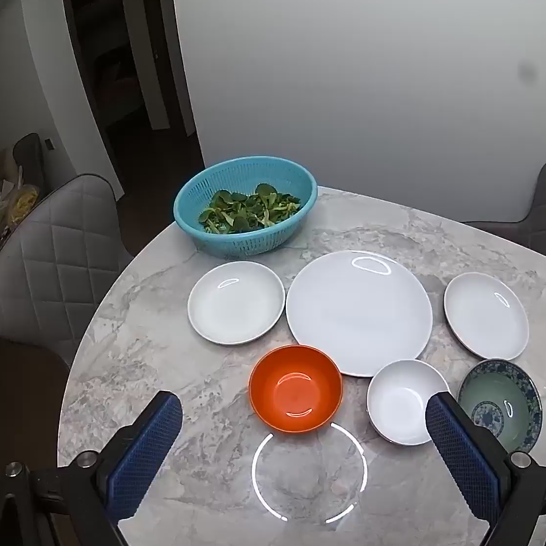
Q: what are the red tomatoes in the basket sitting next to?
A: There are no red tomatoes visible in the basket, just green leaves.
Q: closer to camera: the white bowl at (404,402) or the small plate at (236,302)? Answer in a sentence.
A: In the depth comparison of the white bowl at (404,402) and the small plate at (236,302), the closer one is the white bowl.
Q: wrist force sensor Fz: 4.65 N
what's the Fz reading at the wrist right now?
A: The wrist Fz reading is 4.65 N.
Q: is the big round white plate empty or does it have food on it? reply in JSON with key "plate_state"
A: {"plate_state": "empty"}
Q: How far is it from the round marble-patterned table at (176,535) over to the orange bowl at (296,395)? Answer in a sentence.
A: The Euclidean distance from the round marble-patterned table at (176,535) to the orange bowl at (296,395) measures 25.8 cm.
Q: Let's figure out how wide the small plate at (236,302) is. Tell me briefly.
A: Measured across, the small plate at (236,302) comes to 16.0 cm.
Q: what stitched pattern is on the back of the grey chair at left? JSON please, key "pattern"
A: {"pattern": "quilted diamonds"}
